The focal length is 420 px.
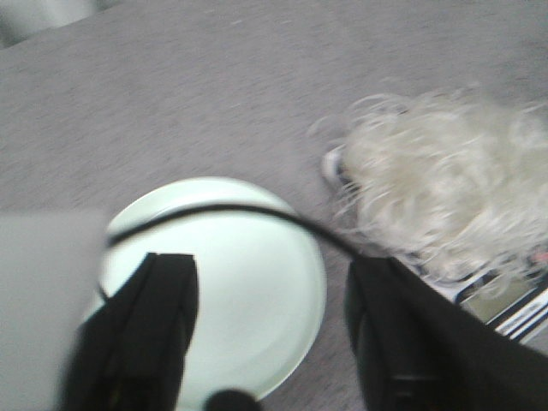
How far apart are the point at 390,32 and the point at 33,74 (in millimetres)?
391

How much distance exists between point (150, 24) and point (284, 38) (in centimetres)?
15.4

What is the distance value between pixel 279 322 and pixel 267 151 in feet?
0.522

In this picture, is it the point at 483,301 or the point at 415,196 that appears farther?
the point at 483,301

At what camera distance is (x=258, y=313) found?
32.6 centimetres

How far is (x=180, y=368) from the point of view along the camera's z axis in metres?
0.088

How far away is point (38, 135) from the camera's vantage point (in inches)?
16.03

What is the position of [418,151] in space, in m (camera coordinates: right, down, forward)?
(0.102, -0.025, 0.298)

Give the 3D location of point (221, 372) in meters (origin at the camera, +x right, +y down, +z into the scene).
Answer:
(-0.039, 0.135, 0.306)

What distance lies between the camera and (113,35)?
18.64 inches

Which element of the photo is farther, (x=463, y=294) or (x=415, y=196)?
(x=463, y=294)

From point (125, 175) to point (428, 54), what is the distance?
0.344 meters

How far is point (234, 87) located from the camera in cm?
44.0

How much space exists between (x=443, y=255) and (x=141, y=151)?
0.279 m

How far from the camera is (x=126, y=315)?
0.086m

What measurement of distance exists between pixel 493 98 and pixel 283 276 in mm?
290

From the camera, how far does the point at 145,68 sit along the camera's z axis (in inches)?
17.76

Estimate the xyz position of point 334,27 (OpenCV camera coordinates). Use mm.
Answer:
(68, -182, 484)

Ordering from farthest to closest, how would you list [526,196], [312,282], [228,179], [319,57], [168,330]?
[319,57]
[228,179]
[312,282]
[526,196]
[168,330]

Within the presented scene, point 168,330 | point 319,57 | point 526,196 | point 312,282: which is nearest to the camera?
point 168,330

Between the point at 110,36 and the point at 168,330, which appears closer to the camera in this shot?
the point at 168,330

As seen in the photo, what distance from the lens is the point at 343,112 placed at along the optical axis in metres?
0.426

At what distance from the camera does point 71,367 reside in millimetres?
73
